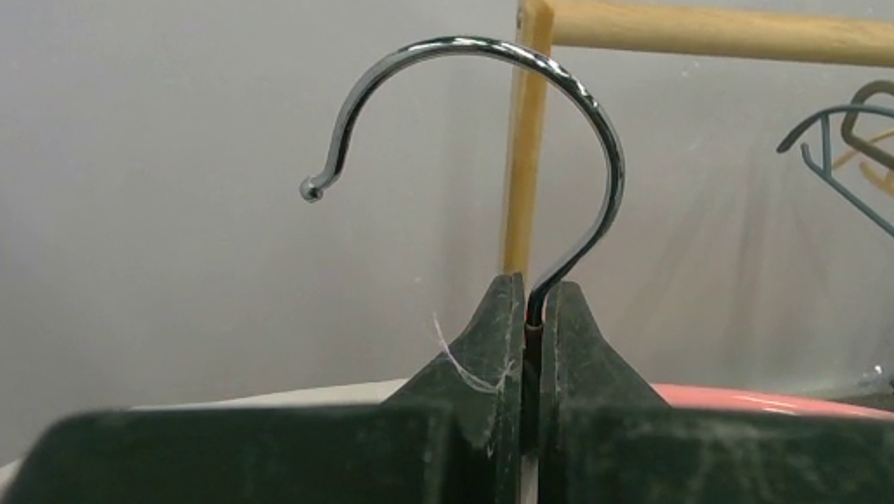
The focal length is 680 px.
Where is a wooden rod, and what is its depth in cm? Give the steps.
Pixel: (587, 23)
Edge pixels: (796, 59), (800, 14)
Apparent size = √((800 - 796)² + (59 - 14)²) = 45 px
Actual size ≈ 2.6 cm
Depth = focal length × actual size / apparent size = 680 × 2.6 / 45 = 39.3 cm
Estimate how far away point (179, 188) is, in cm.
59.5
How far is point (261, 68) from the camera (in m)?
0.56
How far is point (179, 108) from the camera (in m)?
0.56
